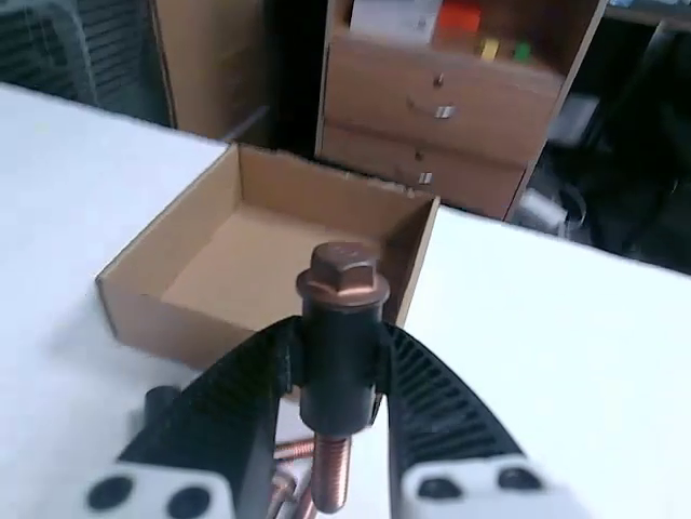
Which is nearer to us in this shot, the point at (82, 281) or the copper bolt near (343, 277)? the copper bolt near (343, 277)
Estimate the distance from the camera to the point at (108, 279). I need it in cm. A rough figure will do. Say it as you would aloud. twenty-five centimetres
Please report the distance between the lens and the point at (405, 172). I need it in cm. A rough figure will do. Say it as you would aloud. one hundred twenty-four centimetres
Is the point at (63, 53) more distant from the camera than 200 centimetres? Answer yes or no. no
